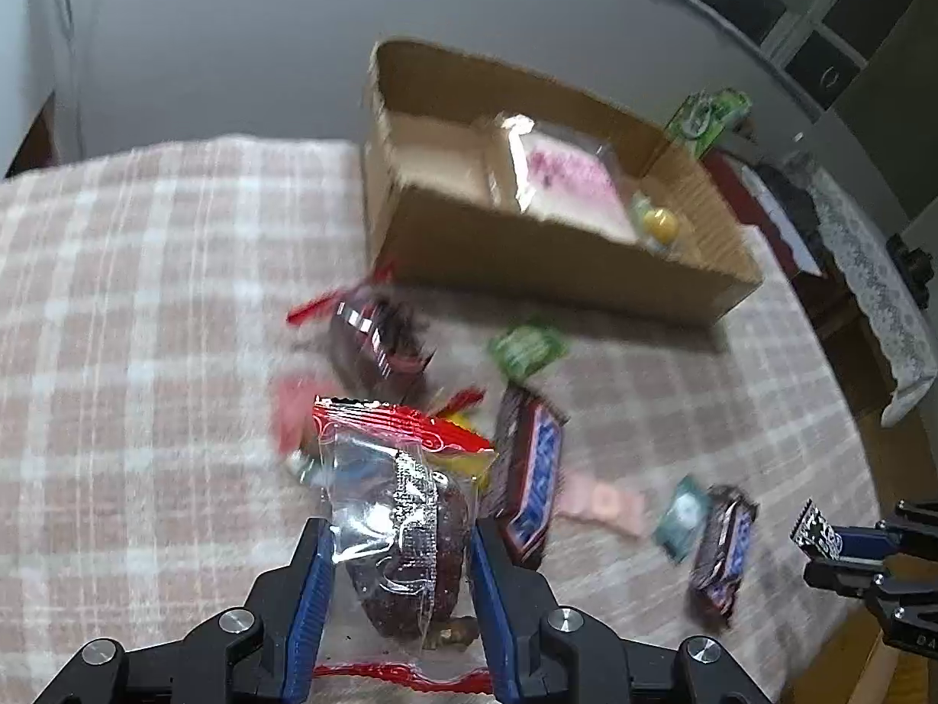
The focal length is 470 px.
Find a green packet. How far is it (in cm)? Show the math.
Location: (522, 349)
Opposite edges: (514, 327), (541, 369)
Apparent span = sqrt((541 - 514)^2 + (369 - 327)^2) = 50 px
Real span ≈ 2.5 cm
Depth = focal length * real span / apparent span = 470 * 2.5 / 50 = 23.5 cm
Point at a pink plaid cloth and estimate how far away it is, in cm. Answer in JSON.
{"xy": [56, 466], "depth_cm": 15.0}
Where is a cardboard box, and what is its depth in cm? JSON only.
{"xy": [437, 221], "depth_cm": 18.5}
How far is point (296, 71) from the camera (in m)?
0.546
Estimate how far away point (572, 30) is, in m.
0.532
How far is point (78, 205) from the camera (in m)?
0.197
